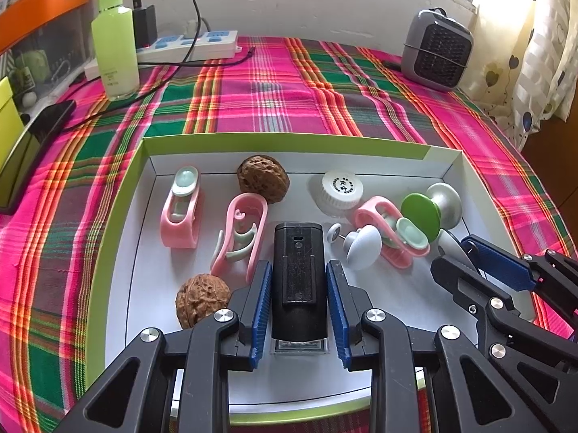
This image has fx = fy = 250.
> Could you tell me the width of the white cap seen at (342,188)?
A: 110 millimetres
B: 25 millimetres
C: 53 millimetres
B
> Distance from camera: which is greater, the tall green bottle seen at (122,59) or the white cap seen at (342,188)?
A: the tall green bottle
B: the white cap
A
